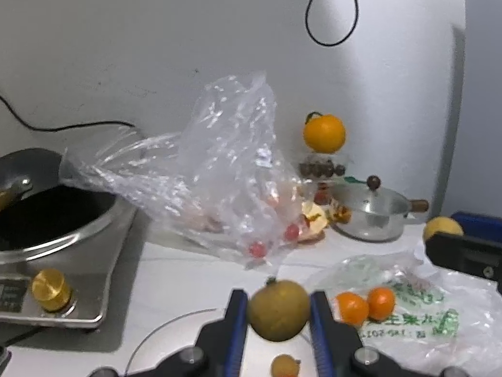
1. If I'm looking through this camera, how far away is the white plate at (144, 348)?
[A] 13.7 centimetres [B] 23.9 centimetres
[B] 23.9 centimetres
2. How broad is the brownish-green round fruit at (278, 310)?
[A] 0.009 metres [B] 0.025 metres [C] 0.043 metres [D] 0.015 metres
[B] 0.025 metres
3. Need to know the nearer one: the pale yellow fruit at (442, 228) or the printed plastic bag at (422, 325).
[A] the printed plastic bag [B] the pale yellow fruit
[B] the pale yellow fruit
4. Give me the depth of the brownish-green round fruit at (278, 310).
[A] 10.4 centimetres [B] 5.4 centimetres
[A] 10.4 centimetres
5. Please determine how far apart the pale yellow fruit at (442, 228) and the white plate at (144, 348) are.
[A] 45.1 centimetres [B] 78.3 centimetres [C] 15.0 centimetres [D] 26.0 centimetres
[D] 26.0 centimetres
